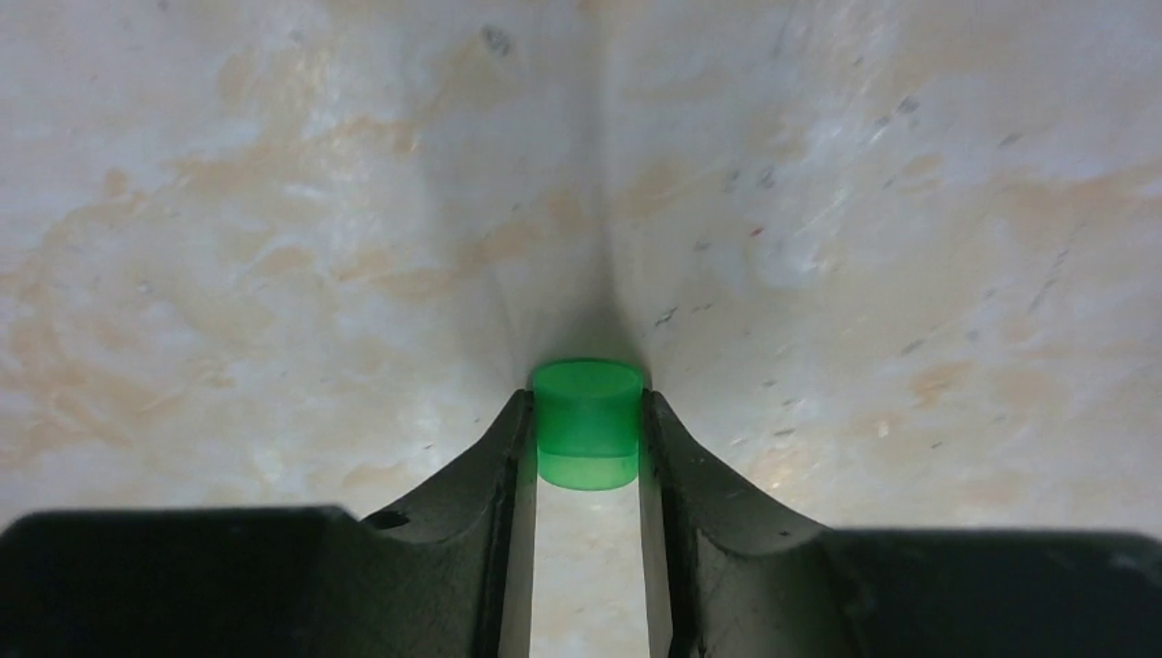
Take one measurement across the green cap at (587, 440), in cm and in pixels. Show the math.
Real size ~ 3.3 cm
Edges: (587, 359), (587, 490)
Size in pixels = 490 - 359 = 131 px
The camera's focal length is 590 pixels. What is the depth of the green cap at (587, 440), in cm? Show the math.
Distance = focal length * real size / size in pixels = 590 * 3.3 / 131 = 14.9 cm
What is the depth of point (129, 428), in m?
0.166
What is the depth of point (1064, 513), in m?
0.173
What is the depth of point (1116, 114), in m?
0.110
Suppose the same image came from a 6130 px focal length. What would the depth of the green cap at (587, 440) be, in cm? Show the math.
Distance = focal length * real size / size in pixels = 6130 * 3.3 / 131 = 154.4 cm
